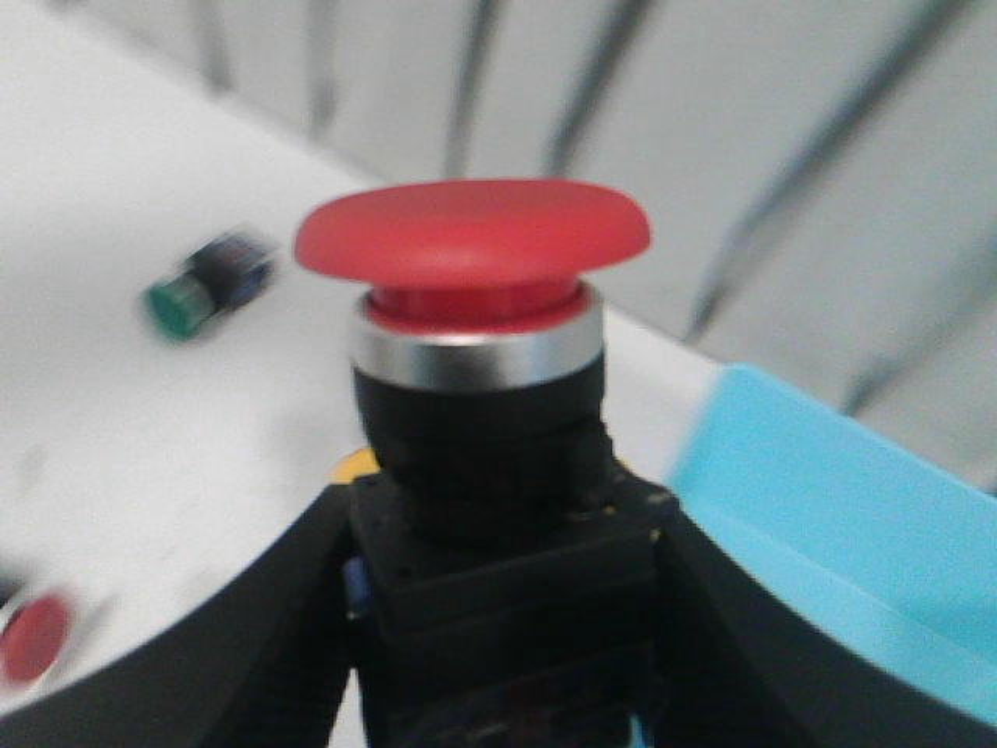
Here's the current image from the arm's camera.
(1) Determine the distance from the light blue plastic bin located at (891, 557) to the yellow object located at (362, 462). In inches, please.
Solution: about 11.7 inches
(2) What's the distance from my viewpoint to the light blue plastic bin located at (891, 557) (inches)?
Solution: about 16.8 inches
